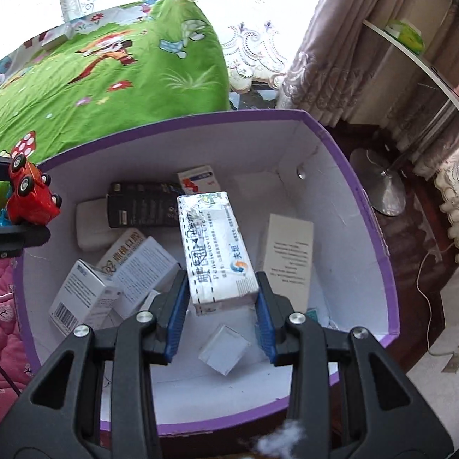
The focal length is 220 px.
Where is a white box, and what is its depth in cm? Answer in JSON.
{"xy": [221, 276], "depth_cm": 10.3}
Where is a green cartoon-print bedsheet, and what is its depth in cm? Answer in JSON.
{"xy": [143, 63], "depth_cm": 24.0}
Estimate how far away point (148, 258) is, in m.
0.208
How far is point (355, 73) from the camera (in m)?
0.618
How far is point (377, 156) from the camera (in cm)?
99.1
